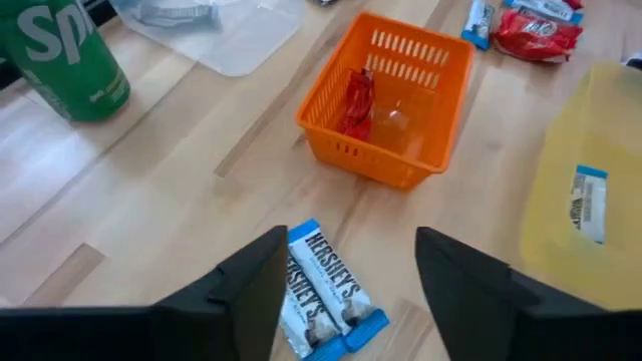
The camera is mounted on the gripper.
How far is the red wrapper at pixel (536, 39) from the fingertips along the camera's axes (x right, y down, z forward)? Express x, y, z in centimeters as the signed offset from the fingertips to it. (22.8, -18.1, 25.1)
